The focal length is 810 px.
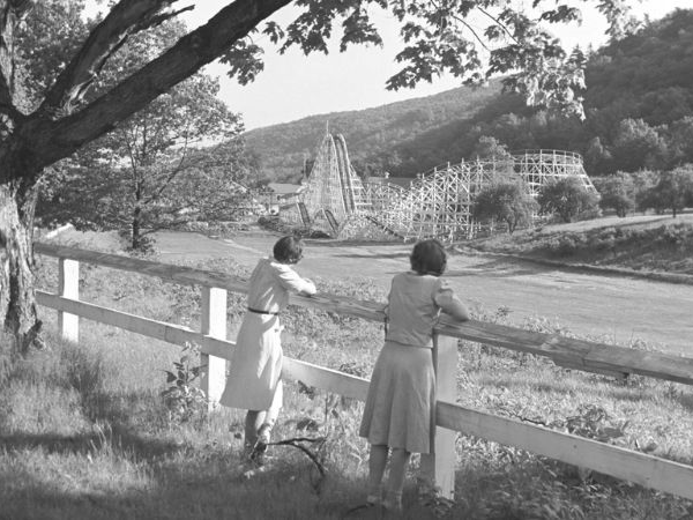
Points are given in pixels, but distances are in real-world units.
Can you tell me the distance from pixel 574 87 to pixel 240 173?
1824cm

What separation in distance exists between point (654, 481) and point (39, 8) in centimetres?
1306

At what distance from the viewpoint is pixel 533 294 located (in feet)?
184

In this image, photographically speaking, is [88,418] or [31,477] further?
[88,418]

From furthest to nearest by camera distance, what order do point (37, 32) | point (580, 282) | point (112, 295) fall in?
point (580, 282)
point (37, 32)
point (112, 295)

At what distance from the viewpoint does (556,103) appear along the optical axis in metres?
7.99

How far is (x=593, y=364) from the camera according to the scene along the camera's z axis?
10.8ft

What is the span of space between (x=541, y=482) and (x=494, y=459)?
95 centimetres

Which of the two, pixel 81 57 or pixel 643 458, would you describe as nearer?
pixel 643 458

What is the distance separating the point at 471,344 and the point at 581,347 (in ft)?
37.9

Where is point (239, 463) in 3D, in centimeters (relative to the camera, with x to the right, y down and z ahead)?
(-57, 109, 435)

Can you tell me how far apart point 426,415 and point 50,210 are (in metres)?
19.5

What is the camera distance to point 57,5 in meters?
13.3

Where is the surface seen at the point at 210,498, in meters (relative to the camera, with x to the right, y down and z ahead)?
(-0.64, 1.13, 3.84)

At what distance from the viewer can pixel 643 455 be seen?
3.02m

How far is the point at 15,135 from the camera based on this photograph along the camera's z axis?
6.27m

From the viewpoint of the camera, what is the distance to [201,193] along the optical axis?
24.7m

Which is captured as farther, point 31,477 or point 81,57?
point 81,57

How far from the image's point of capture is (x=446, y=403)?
3.77 meters

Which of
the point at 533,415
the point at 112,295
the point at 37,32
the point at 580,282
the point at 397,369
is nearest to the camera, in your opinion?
the point at 397,369

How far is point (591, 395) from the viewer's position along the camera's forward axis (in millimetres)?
9652

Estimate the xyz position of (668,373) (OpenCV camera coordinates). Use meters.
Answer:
(1.20, 0.42, 3.03)

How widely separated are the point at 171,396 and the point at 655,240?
78516mm
